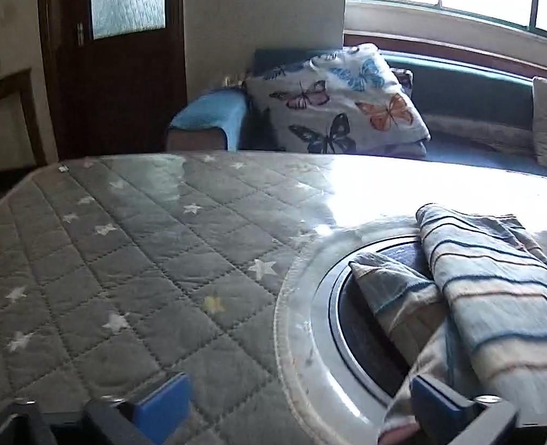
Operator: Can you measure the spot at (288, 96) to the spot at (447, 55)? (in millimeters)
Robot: 1123 mm
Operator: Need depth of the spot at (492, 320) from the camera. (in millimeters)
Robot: 198 mm
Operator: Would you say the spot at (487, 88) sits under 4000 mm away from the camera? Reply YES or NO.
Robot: YES
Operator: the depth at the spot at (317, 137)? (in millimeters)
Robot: 1415 mm
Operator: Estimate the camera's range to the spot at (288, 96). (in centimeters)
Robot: 148.0 cm
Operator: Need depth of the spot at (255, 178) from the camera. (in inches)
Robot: 20.0 in
